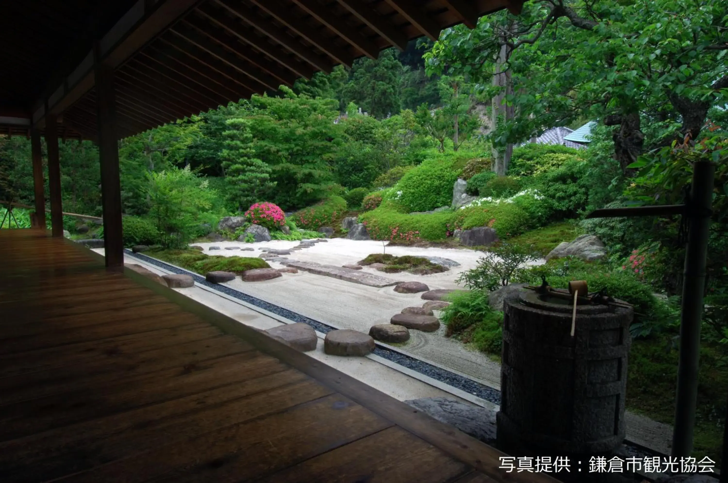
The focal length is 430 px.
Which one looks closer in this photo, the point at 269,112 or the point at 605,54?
the point at 605,54

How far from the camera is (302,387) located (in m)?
1.60

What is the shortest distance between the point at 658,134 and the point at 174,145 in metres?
14.4

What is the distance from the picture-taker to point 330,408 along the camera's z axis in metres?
1.44

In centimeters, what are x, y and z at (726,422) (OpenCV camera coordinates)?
(92, 46, 111)

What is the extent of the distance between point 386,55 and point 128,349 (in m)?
27.0

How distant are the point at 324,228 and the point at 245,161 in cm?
423

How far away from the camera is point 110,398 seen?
1.51 meters

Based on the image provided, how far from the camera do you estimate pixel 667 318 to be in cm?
353

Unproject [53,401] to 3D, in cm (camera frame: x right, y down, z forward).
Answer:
(-106, 55, 148)

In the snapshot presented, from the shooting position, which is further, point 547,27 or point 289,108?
point 289,108

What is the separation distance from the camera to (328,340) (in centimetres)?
390

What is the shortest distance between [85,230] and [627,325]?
14.7m

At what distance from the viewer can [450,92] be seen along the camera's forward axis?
22234 mm

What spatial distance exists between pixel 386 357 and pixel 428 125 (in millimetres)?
17312

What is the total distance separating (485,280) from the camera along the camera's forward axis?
17.3ft

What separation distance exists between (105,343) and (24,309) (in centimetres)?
108

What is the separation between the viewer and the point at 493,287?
5.16 m

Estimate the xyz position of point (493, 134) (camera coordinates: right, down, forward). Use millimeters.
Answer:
(1481, -1222, 4969)

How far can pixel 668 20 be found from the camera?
3.86 metres

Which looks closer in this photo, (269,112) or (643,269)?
(643,269)

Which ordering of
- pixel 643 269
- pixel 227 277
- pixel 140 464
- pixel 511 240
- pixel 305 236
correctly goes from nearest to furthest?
pixel 140 464
pixel 643 269
pixel 227 277
pixel 511 240
pixel 305 236

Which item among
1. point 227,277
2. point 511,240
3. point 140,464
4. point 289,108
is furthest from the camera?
point 289,108
